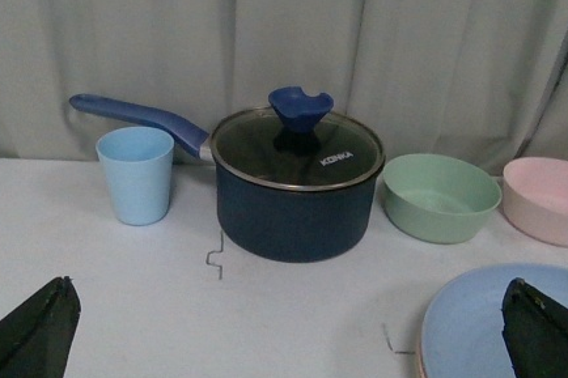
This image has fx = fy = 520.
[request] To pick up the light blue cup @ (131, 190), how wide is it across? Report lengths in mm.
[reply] Around 65 millimetres across.
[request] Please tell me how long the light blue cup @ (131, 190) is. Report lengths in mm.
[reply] My estimate is 103 millimetres.
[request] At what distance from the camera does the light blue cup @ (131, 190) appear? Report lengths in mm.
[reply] The depth is 519 millimetres.
